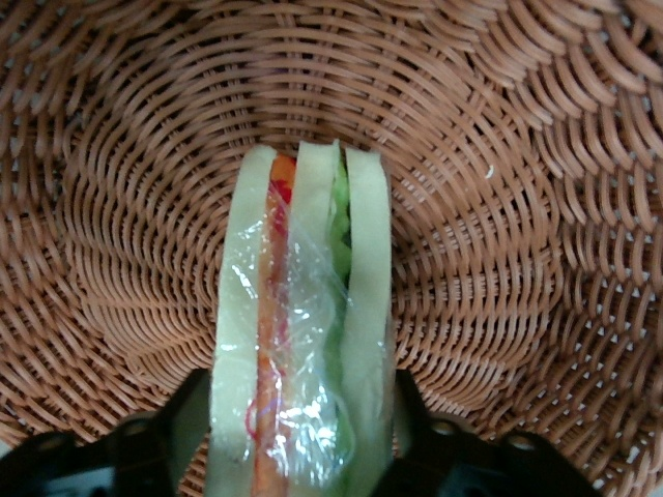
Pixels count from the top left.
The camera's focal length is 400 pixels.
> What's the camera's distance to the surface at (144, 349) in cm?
The surface at (144, 349) sits about 20.5 centimeters away.
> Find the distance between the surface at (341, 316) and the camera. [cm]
About 11.4 centimeters from the camera.
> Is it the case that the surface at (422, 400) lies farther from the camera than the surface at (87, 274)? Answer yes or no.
no
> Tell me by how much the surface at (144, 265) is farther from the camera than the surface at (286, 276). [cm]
It's 6.3 centimeters farther away.
